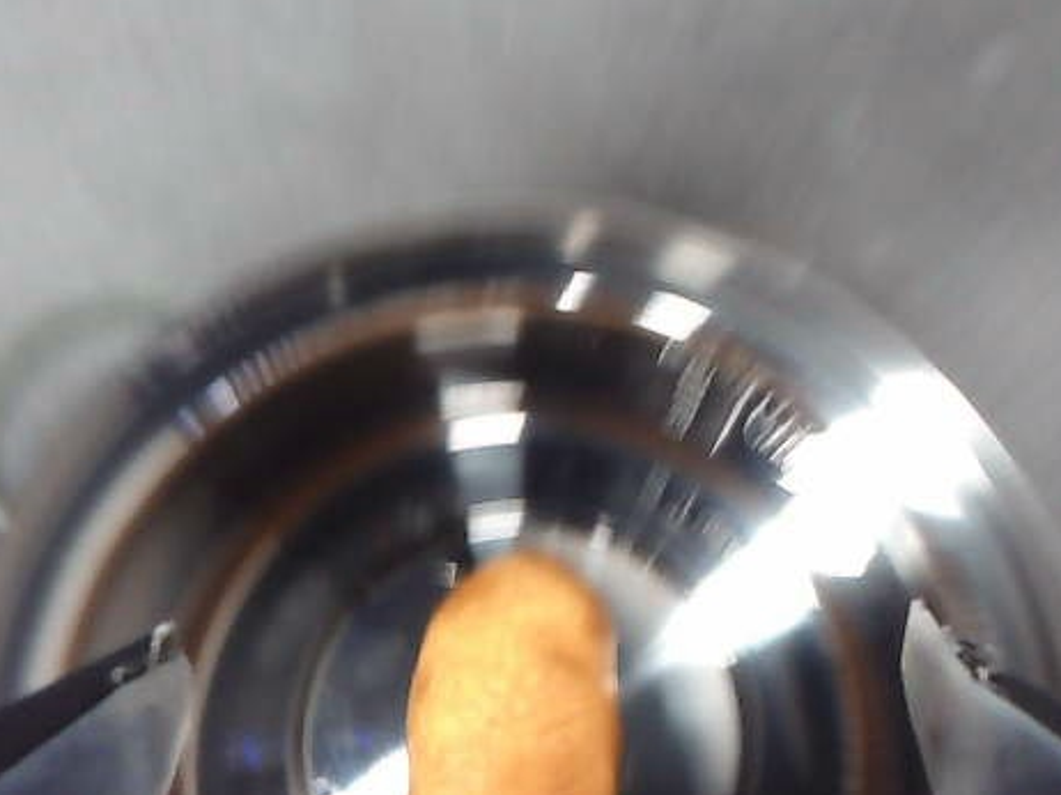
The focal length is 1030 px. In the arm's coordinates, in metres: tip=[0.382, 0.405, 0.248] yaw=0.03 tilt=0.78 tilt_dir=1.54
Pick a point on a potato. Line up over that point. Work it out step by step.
Potato: pixel (513, 768)
Going straight down, the gripper lands at: (518, 761)
Offset right in the picture ≈ -0.001 m
Offset up in the picture ≈ -0.002 m
Picture right, in the arm's axes = (cos(yaw), sin(yaw)) = (cos(0.03), sin(0.03)) = (1.000, 0.030)
Picture up, in the arm's axes = (-sin(yaw), cos(yaw)) = (-0.030, 1.000)
Move = offset right × picture right + offset up × picture up = -0.001 × (1.000, 0.030) + (-0.002) × (-0.030, 1.000) = (-0.001, -0.002) m
Target = tip + move = (0.382, 0.405) + (-0.001, -0.002) = (0.381, 0.403) m
Distance to move = √((-0.001)² + (-0.002)²) = 0.002 m
Lined up already (within 0.02 m)? 0.002 < 0.02, so yes
